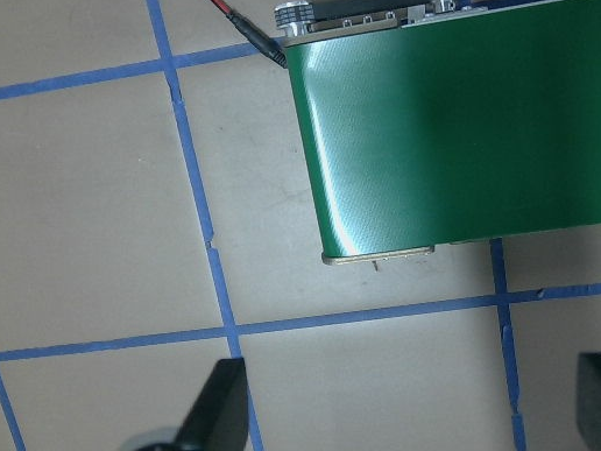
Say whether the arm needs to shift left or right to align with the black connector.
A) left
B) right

A

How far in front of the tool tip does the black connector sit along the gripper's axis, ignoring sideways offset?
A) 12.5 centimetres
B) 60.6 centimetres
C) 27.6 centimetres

C

